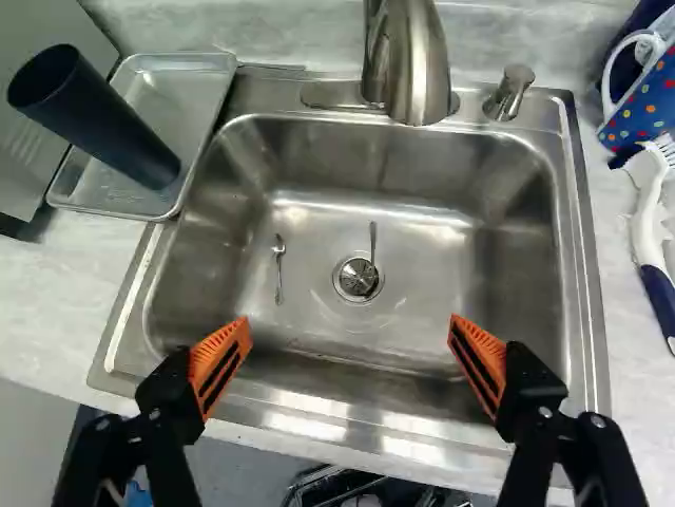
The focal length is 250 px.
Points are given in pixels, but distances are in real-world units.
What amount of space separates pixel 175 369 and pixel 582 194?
48.5 centimetres

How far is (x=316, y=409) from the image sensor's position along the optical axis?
0.290 m

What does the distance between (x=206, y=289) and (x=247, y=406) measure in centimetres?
22.3

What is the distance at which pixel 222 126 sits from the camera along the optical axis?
0.417 m

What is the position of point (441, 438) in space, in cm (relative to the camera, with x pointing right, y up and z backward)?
(10.3, -19.1, -27.3)

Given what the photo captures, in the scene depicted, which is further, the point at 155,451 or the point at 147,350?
the point at 147,350

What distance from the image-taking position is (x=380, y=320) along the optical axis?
0.520m

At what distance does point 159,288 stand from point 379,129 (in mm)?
406

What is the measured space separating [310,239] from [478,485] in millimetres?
482

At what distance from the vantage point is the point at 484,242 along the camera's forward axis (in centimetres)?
50.8

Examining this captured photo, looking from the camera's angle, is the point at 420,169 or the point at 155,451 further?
the point at 420,169

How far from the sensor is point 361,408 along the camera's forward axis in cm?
28.8

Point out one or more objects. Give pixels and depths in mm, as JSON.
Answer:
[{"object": "sink", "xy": [426, 243], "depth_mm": 552}, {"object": "cup", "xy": [101, 118], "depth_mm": 268}, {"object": "tray", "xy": [193, 92], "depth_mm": 444}]

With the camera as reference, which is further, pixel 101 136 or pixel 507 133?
pixel 507 133

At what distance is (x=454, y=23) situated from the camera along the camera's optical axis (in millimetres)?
358

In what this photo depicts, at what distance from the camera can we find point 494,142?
38.8 cm

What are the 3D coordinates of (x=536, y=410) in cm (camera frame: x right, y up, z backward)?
(7.9, -6.1, -10.4)

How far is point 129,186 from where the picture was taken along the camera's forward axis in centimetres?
39.4
